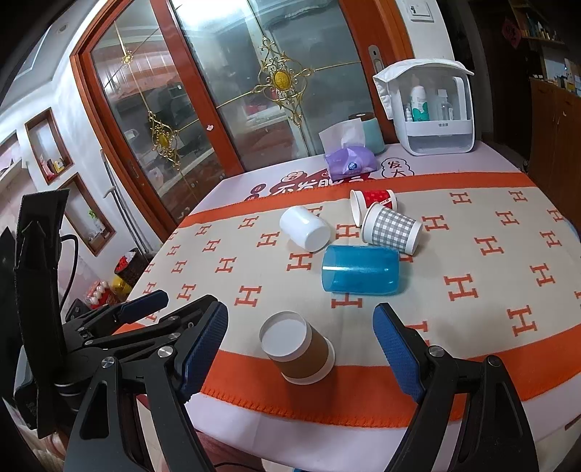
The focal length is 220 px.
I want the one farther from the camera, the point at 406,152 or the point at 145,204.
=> the point at 145,204
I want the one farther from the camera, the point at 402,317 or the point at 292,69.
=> the point at 292,69
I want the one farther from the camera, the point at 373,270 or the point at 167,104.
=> the point at 167,104
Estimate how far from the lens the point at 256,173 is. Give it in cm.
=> approximately 88.3cm
